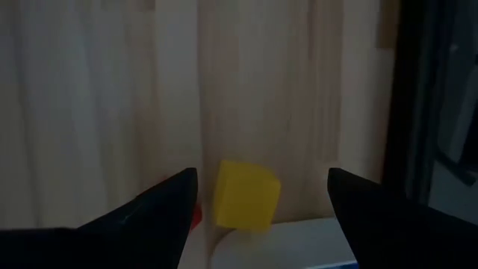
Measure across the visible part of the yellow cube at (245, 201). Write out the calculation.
Actual span ≈ 3.9 cm
Endpoints: (240, 228), (252, 164)
Span in pixels = √((252 − 240)² + (228 − 164)²) = 65 px
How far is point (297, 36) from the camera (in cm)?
15.0
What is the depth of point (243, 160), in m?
0.158
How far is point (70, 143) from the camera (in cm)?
13.5
